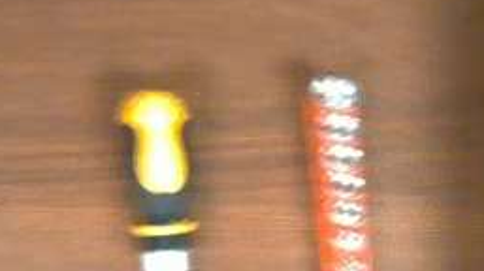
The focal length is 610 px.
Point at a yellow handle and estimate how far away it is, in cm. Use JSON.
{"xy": [155, 113], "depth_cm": 27.9}
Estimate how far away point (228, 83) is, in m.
0.31
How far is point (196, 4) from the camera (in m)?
0.31
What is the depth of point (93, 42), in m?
0.31
